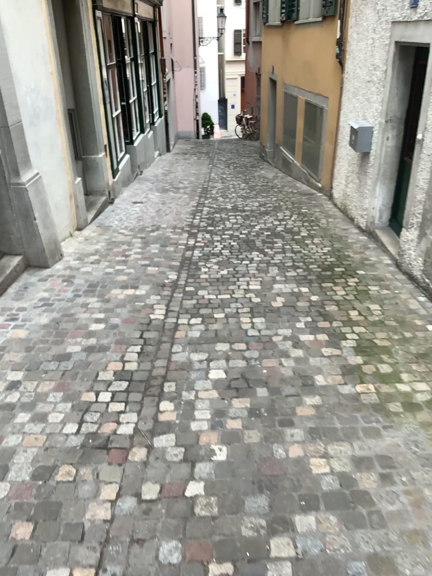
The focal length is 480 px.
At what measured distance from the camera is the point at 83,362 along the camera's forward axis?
298cm

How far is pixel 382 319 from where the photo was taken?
3.45 m

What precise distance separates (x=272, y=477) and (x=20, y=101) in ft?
12.0

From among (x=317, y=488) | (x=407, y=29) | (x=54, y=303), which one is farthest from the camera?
(x=407, y=29)

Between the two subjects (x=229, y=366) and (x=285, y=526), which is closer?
(x=285, y=526)

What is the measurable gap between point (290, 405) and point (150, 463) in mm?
789

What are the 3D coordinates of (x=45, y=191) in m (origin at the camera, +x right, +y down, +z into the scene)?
(-1.63, -0.87, 4.63)

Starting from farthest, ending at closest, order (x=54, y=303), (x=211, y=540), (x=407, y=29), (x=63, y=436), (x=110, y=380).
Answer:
(x=407, y=29), (x=54, y=303), (x=110, y=380), (x=63, y=436), (x=211, y=540)

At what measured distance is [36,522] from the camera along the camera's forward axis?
1.88m

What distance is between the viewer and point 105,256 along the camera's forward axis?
484cm

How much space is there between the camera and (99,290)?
4062 millimetres

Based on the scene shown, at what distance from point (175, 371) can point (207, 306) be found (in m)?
0.96

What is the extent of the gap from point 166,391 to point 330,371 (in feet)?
3.15

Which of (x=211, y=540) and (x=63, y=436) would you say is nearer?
(x=211, y=540)

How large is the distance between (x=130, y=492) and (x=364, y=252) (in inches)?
146

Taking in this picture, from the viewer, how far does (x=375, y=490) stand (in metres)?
1.98

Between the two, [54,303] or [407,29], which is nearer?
[54,303]

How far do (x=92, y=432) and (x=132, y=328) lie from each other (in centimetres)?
113

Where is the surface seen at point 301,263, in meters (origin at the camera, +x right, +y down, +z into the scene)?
(0.84, -0.18, 4.68)

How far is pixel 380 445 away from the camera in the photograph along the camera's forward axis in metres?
2.22

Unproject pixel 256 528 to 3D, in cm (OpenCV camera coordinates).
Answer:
(16, 93, 183)

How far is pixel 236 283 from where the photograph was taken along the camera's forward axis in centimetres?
421

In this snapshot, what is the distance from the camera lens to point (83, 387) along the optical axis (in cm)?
274
